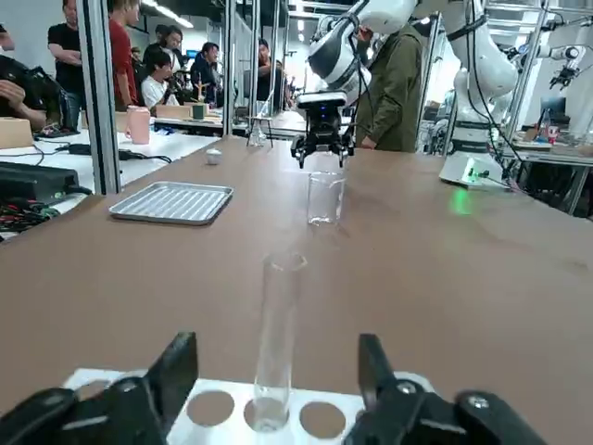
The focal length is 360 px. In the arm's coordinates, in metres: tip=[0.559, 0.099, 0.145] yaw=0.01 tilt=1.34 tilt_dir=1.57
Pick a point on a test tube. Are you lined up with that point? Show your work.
Test tube: pixel (284, 268)
Where the gripper would land if lowered vertically: (275, 425)
Error right in the image ~ 0.001 m
Error up in the image ~ 0.010 m
Image right, in the arm's axes = (cos(yaw), sin(yaw)) = (cos(0.01), sin(0.01)) = (1.000, 0.010)
Image up, in the arm's axes = (-sin(yaw), cos(yaw)) = (-0.010, 1.000)
Move = error right * image right + error up * image up = 0.001 * (1.000, 0.010) + 0.010 * (-0.010, 1.000) = (0.001, 0.010) m
New position = tip + move = (0.559, 0.099) + (0.001, 0.010) = (0.560, 0.109) m
Distance to move = sqrt(0.001**2 + 0.010**2) = 0.010 m
Lined up (within 0.02 m)? 0.010 < 0.02, so yes
